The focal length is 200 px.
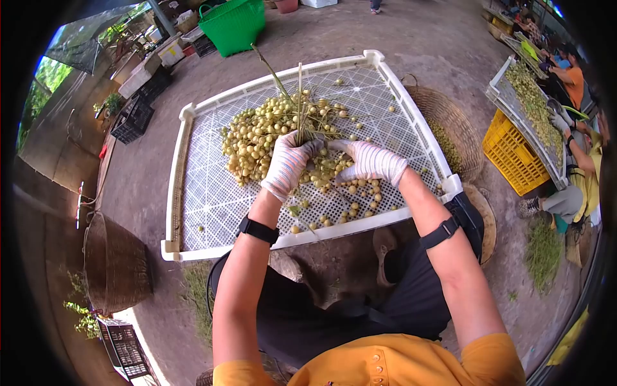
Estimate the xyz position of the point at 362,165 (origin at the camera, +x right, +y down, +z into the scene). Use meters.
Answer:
(0.083, -0.042, 0.328)

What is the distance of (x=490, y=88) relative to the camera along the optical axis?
461 millimetres

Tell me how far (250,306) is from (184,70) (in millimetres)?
2189

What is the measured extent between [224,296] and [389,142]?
0.510 metres

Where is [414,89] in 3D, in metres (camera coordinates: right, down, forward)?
(0.446, -0.444, 0.711)

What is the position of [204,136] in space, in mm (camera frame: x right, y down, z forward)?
(-384, -186, 600)

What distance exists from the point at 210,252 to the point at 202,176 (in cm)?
24.0

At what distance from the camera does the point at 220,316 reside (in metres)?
0.220

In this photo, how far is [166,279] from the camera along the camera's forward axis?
0.744 meters

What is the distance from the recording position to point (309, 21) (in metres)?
1.380

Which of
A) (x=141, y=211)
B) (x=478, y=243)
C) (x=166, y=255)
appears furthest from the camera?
(x=141, y=211)

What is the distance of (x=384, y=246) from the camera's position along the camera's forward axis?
25.07 inches

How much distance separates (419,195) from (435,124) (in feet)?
2.396

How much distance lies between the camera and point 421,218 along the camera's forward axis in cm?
28.1

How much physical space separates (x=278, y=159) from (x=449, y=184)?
15.39 inches

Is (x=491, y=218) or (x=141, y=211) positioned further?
(x=141, y=211)

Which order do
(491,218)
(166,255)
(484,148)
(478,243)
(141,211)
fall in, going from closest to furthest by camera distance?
1. (478,243)
2. (166,255)
3. (491,218)
4. (484,148)
5. (141,211)

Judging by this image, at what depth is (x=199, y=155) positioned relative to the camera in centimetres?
57.6

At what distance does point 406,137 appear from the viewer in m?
0.494

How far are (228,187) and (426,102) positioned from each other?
36.48 inches

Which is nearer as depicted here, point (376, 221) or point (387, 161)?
point (387, 161)

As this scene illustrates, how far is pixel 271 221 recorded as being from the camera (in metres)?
0.303

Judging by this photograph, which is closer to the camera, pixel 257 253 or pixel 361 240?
pixel 257 253
